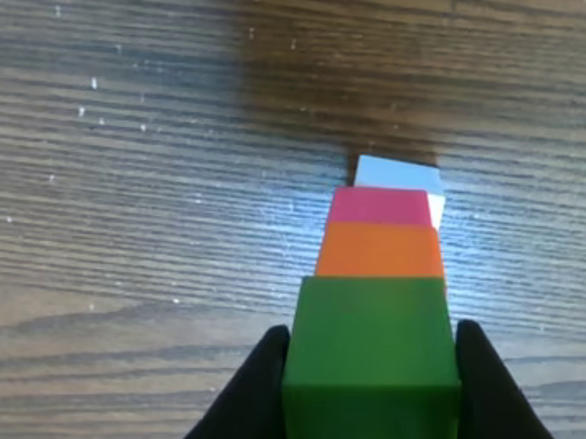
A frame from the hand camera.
**Question:** To find the pale cube at 396,174 in a copy of this photo flipped top-to-bottom, should you look on the right or left?
**Answer:** Right.

**Question:** Starting from the centre of the picture, which direction leads toward the orange cube at 382,250, right or left?
**Answer:** Right.

**Question:** In the picture, is moving to the orange cube at 382,250 from the centre a move away from or towards the left edge?
**Answer:** Away from.

